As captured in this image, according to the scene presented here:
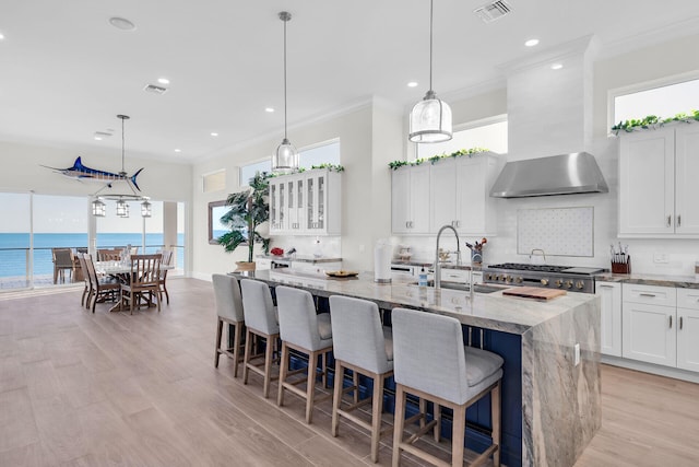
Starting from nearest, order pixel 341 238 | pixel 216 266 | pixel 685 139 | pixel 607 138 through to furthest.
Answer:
pixel 685 139
pixel 607 138
pixel 341 238
pixel 216 266

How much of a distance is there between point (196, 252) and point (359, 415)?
8943 mm

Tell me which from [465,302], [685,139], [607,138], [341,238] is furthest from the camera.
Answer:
[341,238]

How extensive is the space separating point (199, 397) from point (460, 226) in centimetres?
364

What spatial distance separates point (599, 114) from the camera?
14.0ft

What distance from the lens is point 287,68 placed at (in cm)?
482

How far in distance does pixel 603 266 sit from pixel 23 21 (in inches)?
257

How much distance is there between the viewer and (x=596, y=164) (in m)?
4.16

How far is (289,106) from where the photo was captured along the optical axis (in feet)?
20.4

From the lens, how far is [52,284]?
28.9ft

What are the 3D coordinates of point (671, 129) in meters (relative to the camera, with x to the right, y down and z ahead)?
(3.06, -0.99, 3.60)

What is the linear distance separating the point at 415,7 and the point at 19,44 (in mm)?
4303

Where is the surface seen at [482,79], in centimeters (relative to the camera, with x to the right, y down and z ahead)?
(178, -207, 509)

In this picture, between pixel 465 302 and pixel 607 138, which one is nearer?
pixel 465 302

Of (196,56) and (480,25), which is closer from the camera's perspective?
(480,25)

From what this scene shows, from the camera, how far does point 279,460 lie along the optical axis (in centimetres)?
225

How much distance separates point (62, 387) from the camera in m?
3.32

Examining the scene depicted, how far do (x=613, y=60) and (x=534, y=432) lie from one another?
14.0ft

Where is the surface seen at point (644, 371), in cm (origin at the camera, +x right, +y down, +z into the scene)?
(284, 132, 364)

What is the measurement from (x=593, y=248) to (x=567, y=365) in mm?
2721

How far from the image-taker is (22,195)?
8336 mm

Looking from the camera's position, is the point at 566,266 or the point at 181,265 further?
the point at 181,265

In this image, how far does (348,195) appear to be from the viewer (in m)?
6.11
